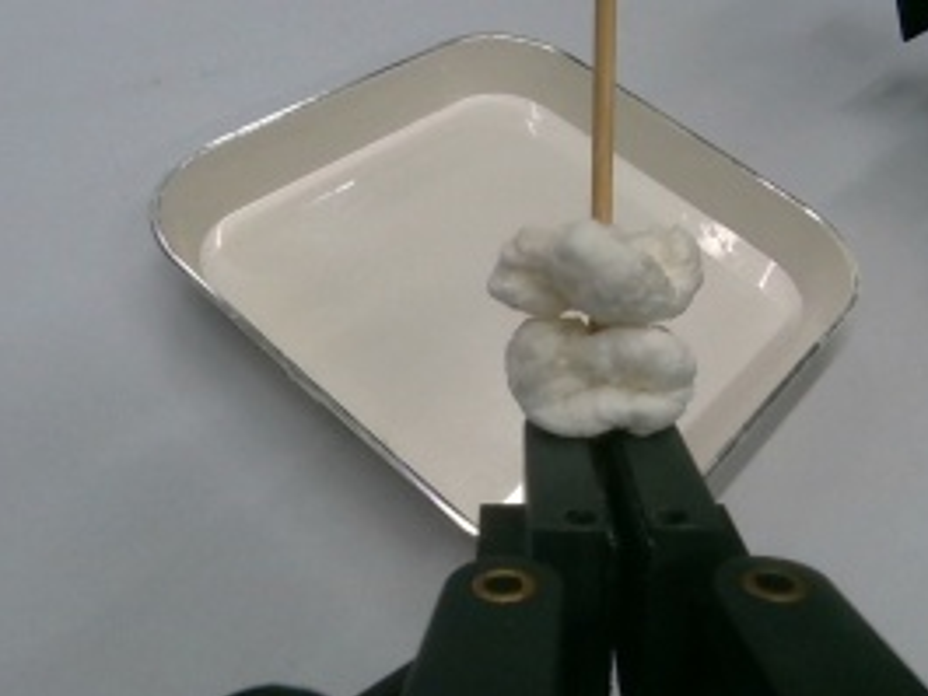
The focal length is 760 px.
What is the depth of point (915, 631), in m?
0.175
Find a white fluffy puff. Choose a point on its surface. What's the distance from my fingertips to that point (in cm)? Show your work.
Where the fingertips would meet: pixel (576, 470), depth ≈ 11.4 cm
White fluffy puff: pixel (600, 379), depth ≈ 9.8 cm
Forward = object depth − fingertip depth = 9.8 − 11.4 = -1.6 cm
Right of the fingertips ≈ 0.2 cm
Down from the fingertips ≈ -1.3 cm
Straight-line distance = √(forward² + right² + down²) = √((-1.6)² + 0.2² + (-1.3)²) = 2.1 cm
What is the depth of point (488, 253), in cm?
21.7
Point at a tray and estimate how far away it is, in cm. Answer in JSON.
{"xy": [337, 218], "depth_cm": 21.4}
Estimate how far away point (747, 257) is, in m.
0.235
